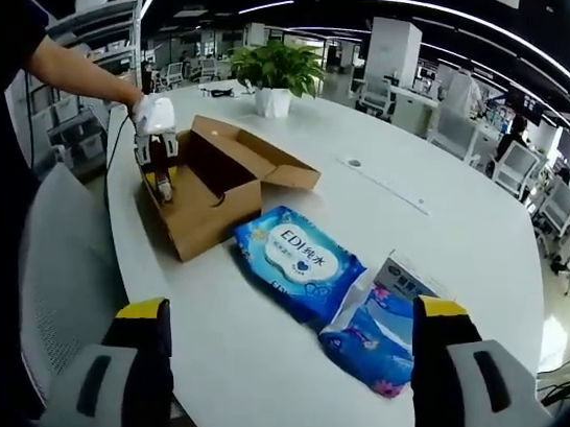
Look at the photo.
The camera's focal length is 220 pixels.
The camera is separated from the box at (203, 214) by 29 centimeters.
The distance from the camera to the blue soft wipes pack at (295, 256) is 30 centimeters.
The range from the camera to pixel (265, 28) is 493 centimeters.
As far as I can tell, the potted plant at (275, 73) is 68 centimeters from the camera.
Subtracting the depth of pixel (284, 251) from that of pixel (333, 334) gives -8 centimeters.
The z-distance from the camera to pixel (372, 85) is 285 centimeters.
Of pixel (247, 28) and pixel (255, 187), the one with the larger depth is pixel (247, 28).
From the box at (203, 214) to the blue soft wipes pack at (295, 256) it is 14 centimeters.
